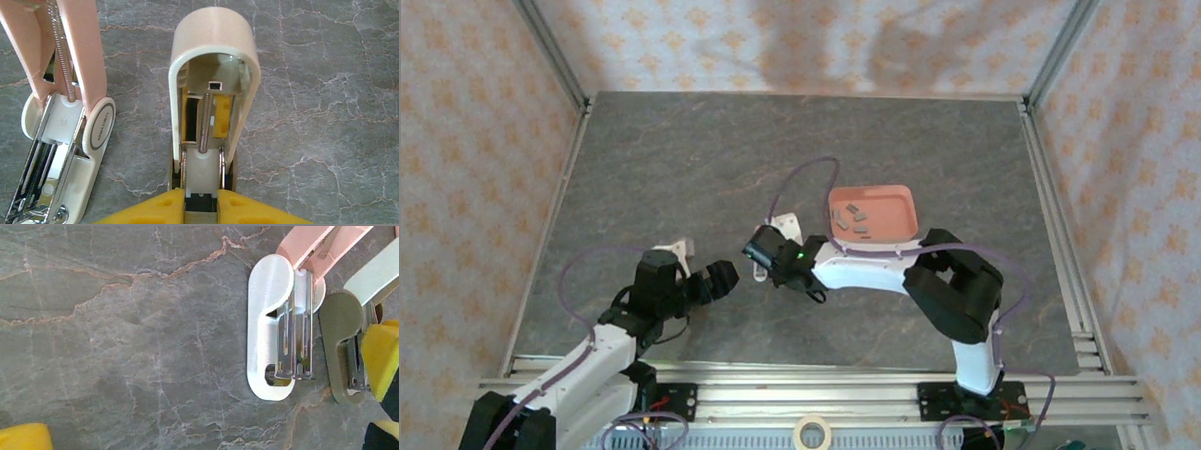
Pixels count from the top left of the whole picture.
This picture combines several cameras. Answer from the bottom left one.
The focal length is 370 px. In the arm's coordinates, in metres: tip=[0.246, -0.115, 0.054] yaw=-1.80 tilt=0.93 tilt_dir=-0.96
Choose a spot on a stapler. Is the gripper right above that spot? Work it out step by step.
Stapler: pixel (267, 315)
Going straight down, the gripper lands at: (122, 424)
Error right in the picture ~ 0.066 m
Error up in the picture ~ 0.044 m
Picture right, in the arm's axes = (cos(yaw), sin(yaw)) = (cos(-1.80), sin(-1.80)) = (-0.227, -0.974)
Picture up, in the arm's axes = (-sin(yaw), cos(yaw)) = (0.974, -0.227)
Move = error right * picture right + error up * picture up = 0.066 * (-0.227, -0.974) + 0.044 * (0.974, -0.227) = (0.028, -0.074) m
New position = tip + move = (0.246, -0.115) + (0.028, -0.074) = (0.274, -0.189) m
Length of the move = sqrt(0.028**2 + (-0.074)**2) = 0.079 m
Lined up (within 0.02 m)? 0.079 >= 0.02, so no
